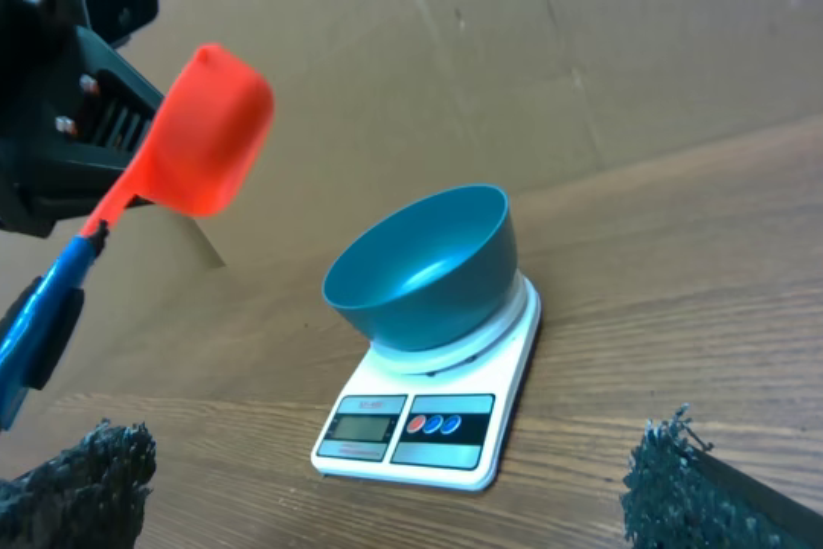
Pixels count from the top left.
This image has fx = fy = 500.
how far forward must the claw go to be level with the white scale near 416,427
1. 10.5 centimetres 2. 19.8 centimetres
2
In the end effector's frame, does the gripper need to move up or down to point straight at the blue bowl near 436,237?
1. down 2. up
1
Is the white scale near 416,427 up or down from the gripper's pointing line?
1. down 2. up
1
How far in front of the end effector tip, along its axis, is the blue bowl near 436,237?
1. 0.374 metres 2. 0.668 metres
1
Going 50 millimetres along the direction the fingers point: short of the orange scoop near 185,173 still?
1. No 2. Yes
2
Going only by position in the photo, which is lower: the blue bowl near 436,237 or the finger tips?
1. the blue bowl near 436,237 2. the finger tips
2
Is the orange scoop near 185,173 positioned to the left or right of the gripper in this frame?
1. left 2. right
1
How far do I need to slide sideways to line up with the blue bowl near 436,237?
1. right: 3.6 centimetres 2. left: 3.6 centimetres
1
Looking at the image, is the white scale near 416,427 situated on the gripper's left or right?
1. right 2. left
1
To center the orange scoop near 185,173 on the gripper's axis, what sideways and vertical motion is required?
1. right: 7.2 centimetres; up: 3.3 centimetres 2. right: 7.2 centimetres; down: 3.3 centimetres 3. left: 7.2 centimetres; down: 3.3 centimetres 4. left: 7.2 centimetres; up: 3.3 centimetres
4
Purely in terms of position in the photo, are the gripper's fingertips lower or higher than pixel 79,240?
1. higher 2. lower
2
